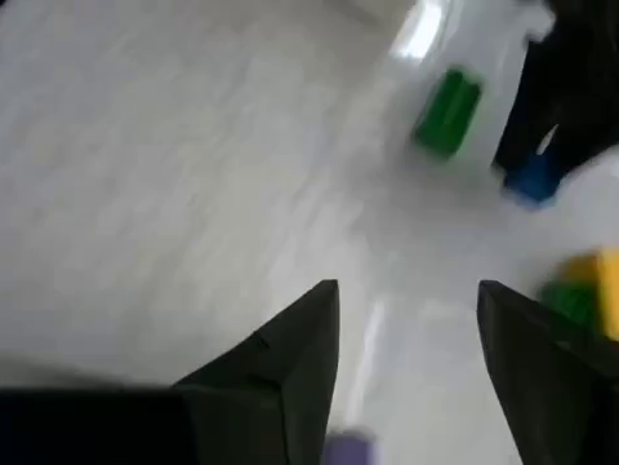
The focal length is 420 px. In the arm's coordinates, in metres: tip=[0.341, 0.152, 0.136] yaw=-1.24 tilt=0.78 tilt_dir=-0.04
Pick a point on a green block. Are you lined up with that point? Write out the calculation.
Green block: at (448, 110)
Where the gripper would land if lowered straight down: (297, 347)
Error right in the picture ≈ 0.091 m
Error up in the picture ≈ 0.160 m
Picture right, in the arm's axes = (cos(yaw), sin(yaw)) = (cos(-1.24), sin(-1.24)) = (0.325, -0.946)
Picture up, in the arm's axes = (-sin(yaw), cos(yaw)) = (0.946, 0.325)
Move = error right · picture right + error up · picture up = 0.091 · (0.325, -0.946) + 0.160 · (0.946, 0.325) = (0.181, -0.034) m
New position = tip + move = (0.341, 0.152) + (0.181, -0.034) = (0.522, 0.118) m
Distance to move = √(0.181² + (-0.034)²) = 0.184 m
Lined up (within 0.02 m)? 0.184 ≥ 0.02, so no
